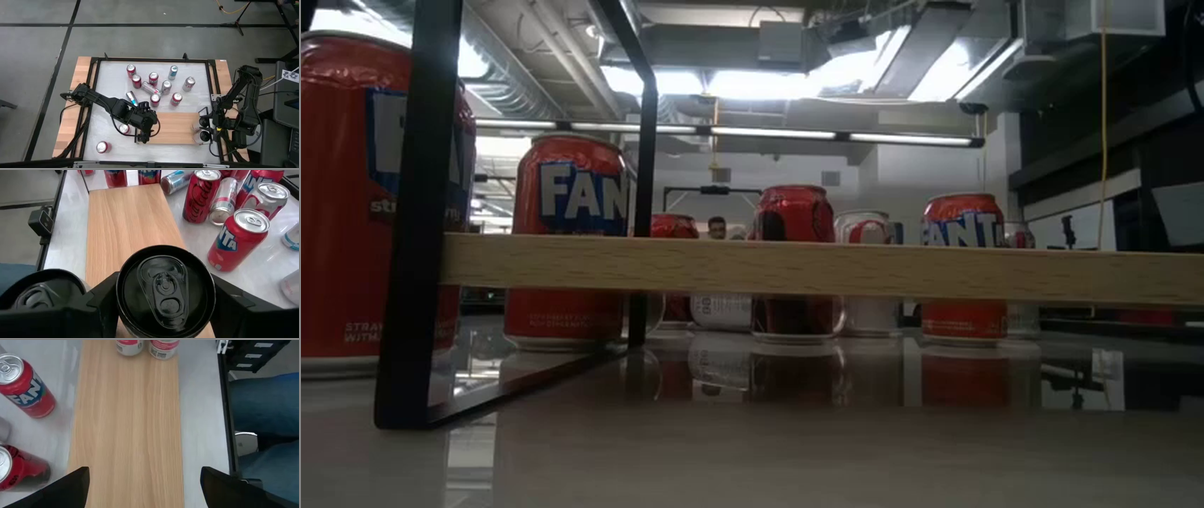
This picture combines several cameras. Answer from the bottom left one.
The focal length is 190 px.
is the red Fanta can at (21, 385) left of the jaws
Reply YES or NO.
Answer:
YES
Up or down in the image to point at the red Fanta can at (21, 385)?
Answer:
up
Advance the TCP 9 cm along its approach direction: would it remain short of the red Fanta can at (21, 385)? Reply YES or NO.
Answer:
YES
